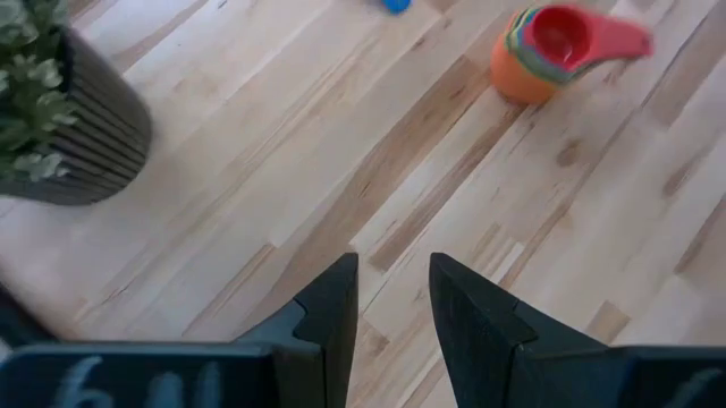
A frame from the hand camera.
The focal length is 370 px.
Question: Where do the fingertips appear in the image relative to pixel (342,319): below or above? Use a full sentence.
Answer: The fingertips appear above pixel (342,319) in the image.

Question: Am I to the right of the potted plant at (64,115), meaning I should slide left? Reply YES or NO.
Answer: YES

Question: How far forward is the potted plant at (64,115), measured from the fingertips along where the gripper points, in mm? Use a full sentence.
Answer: The approach-axis offset between the TCP and the potted plant at (64,115) is 102mm.

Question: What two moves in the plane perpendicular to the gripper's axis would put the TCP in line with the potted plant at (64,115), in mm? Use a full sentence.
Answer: To line the gripper up with the potted plant at (64,115) in its own frame, it should move 172mm left and 35mm up.

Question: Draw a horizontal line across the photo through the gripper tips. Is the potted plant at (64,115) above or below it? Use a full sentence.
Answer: In the photo, the potted plant at (64,115) is above the gripper tips.

